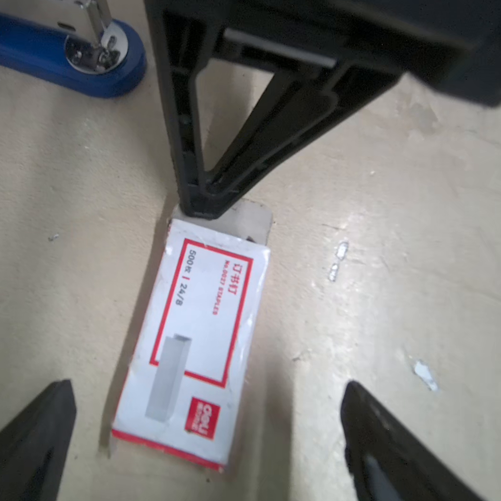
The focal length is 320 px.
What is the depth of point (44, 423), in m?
0.082
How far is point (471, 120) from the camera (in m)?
0.151
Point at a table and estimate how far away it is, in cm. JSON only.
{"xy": [457, 288], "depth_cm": 13.0}
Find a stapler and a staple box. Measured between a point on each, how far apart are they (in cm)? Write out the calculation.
Stapler: at (42, 51), depth ≈ 14.3 cm
Staple box: at (195, 337), depth ≈ 11.1 cm
Gap across the image ≈ 12.9 cm
Depth gap = 14.3 - 11.1 = 3.2 cm
Straight-line distance = sqrt(gap across the image^2 + depth gap^2) = sqrt(12.9^2 + 3.2^2) = 13.3 cm
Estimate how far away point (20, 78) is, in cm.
15.0
